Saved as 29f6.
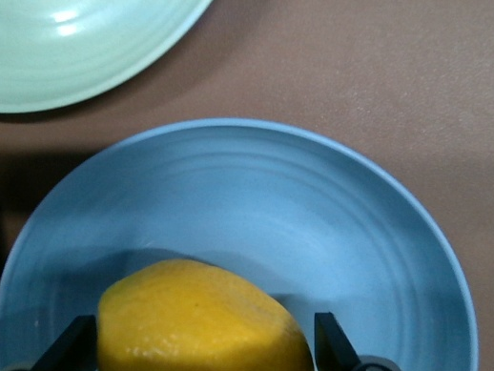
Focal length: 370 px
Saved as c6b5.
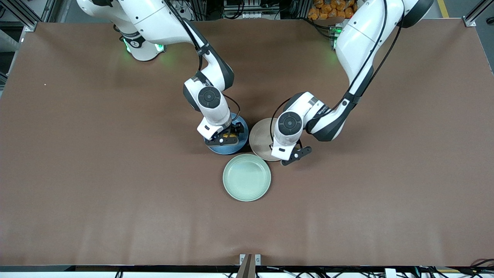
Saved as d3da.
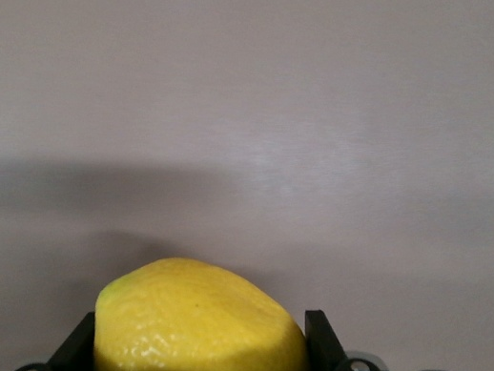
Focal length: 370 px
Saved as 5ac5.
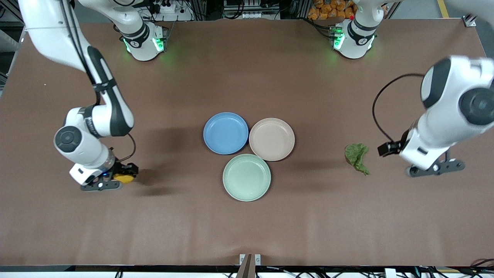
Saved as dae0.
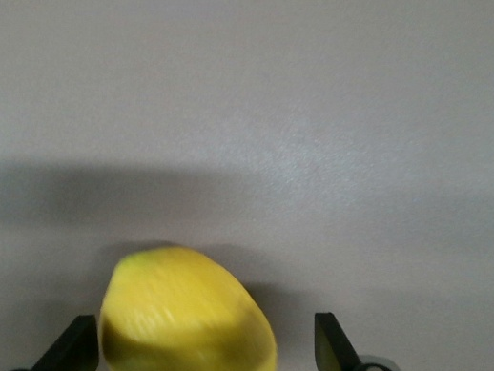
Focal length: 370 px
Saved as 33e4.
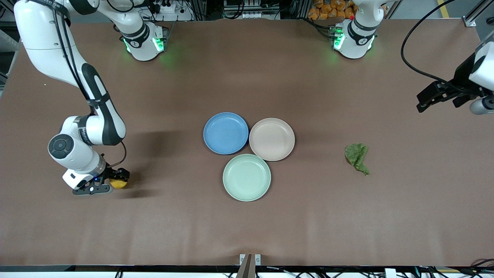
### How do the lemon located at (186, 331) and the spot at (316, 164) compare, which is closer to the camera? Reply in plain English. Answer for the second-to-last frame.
Of the lemon located at (186, 331) and the spot at (316, 164), the shallower in depth is the lemon located at (186, 331).

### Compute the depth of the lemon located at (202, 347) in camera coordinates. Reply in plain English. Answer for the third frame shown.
In camera coordinates, the lemon located at (202, 347) has a depth of 0.117 m.

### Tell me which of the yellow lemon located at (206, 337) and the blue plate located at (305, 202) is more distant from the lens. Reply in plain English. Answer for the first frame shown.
Depth comparison of the yellow lemon located at (206, 337) and the blue plate located at (305, 202): the farther is the blue plate.

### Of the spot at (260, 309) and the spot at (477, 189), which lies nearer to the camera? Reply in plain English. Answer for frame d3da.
Comparing the spot at (260, 309) with the spot at (477, 189), the nearer to the camera is the spot at (260, 309).

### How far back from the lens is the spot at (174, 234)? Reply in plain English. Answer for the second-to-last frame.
The picture puts the spot at (174, 234) at a depth of 0.183 m.

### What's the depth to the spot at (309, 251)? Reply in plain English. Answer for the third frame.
The camera's distance to the spot at (309, 251) comes out to 0.236 m.

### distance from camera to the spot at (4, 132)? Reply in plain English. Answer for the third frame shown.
The camera depth at the spot at (4, 132) is 0.215 m.

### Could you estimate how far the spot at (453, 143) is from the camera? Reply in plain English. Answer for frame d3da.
Judging by eye, the spot at (453, 143) is 0.244 m from the camera.

